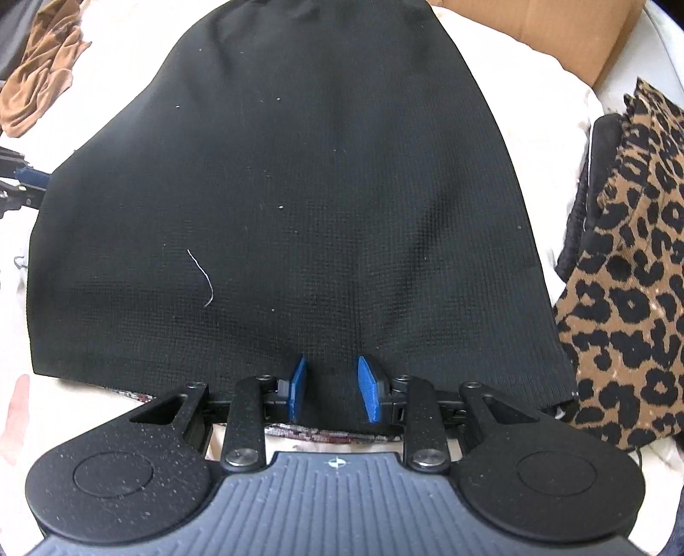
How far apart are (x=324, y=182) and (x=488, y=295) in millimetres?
110

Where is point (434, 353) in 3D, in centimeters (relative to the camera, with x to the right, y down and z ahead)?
(4.4, 2.9, 14.3)

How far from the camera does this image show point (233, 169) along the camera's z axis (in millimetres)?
179

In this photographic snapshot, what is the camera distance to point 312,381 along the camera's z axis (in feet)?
0.471

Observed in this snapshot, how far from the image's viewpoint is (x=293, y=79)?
19.5 centimetres

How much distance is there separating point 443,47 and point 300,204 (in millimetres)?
202

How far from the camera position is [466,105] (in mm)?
186

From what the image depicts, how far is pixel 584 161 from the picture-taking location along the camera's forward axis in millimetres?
186

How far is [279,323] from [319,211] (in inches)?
2.55

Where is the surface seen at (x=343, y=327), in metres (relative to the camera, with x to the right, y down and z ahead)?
(0.001, 0.018, 0.159)

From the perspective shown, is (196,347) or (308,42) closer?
(196,347)

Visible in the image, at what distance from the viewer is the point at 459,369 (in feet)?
0.438

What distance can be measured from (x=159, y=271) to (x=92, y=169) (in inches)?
5.29

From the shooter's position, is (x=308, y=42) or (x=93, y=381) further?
(x=308, y=42)

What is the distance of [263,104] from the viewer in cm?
19.0

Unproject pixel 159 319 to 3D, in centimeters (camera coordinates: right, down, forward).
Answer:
(-10.2, 1.5, 15.9)

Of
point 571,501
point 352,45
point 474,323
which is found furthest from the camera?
point 352,45

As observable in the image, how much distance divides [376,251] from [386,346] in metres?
0.049

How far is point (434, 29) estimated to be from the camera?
214 mm

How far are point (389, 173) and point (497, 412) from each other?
0.466 feet

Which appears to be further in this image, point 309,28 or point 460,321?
point 309,28

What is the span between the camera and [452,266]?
0.516 feet

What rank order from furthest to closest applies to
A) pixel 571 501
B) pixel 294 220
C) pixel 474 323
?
pixel 294 220, pixel 474 323, pixel 571 501
